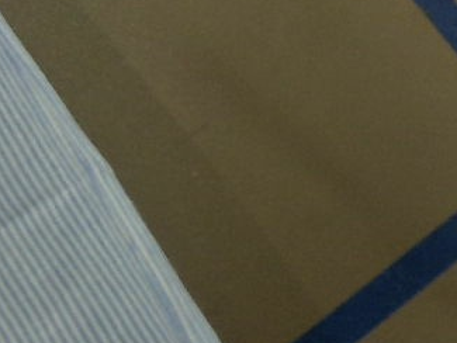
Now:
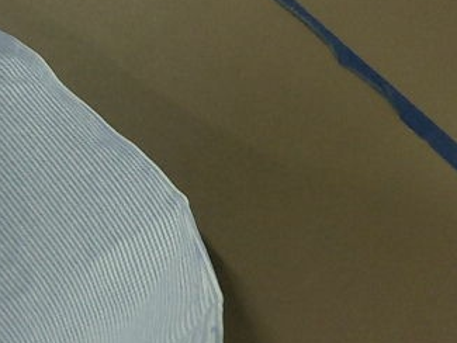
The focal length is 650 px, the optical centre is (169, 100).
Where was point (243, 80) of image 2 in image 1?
out of view
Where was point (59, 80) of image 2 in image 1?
out of view
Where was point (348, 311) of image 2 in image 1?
[186, 177]
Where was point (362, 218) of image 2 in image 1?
[236, 36]
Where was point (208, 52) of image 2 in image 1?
out of view
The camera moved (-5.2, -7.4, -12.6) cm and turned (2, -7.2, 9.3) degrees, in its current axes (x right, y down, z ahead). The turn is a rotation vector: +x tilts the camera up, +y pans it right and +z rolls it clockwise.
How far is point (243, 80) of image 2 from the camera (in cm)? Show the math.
Same point in image 1: out of view, so can't triangulate
Depth ≈ 33.5 cm
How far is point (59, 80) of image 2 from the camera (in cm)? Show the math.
Same point in image 1: out of view, so can't triangulate
Depth ≈ 34.8 cm
